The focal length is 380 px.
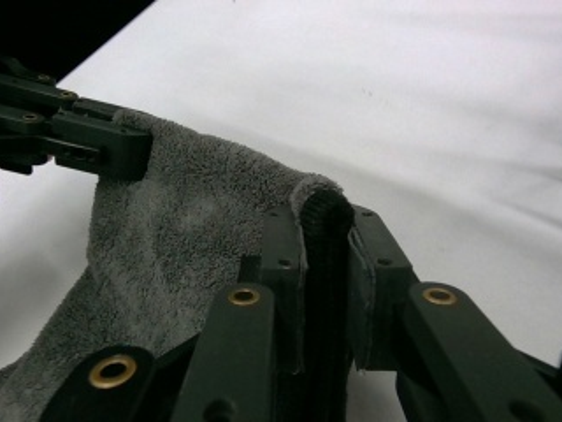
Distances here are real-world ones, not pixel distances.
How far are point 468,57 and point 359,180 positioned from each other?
0.103m

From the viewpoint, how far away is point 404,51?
0.801 ft

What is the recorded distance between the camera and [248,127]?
262 mm

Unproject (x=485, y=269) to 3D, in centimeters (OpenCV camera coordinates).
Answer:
(8.1, 2.3, 14.9)

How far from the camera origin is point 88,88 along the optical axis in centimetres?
40.9

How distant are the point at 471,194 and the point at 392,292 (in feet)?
0.379

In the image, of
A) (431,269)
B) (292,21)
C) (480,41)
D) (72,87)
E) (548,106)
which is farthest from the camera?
(72,87)

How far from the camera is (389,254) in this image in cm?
8.0

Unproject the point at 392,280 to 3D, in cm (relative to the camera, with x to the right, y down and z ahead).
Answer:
(2.2, 1.4, 7.6)

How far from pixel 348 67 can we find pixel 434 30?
59 millimetres

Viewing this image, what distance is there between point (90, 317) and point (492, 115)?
22.7cm

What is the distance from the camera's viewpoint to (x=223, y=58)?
331mm

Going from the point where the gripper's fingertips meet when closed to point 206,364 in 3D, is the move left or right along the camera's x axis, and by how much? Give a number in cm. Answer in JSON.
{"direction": "left", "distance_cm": 2.0}

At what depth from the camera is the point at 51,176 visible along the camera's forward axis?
0.328 metres

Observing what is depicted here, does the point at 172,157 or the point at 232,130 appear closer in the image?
the point at 172,157

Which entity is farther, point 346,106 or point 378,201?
point 346,106

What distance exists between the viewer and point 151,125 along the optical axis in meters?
0.174

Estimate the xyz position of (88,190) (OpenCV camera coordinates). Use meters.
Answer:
(-0.147, -0.015, 0.292)

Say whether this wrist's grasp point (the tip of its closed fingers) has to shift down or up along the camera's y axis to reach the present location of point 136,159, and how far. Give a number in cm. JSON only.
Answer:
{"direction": "up", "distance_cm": 3.0}

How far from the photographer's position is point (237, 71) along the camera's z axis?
1.019 ft

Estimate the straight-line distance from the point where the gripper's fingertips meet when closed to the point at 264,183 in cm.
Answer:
2.2

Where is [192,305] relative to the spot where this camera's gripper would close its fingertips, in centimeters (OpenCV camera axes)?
(-4.5, 3.1, 4.0)

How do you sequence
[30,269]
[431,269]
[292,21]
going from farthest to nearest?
[292,21] → [30,269] → [431,269]

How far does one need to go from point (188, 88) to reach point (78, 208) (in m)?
0.132

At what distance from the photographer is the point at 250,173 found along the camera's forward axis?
125 millimetres

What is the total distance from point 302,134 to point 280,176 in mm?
130

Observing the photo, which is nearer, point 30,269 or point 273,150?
point 273,150
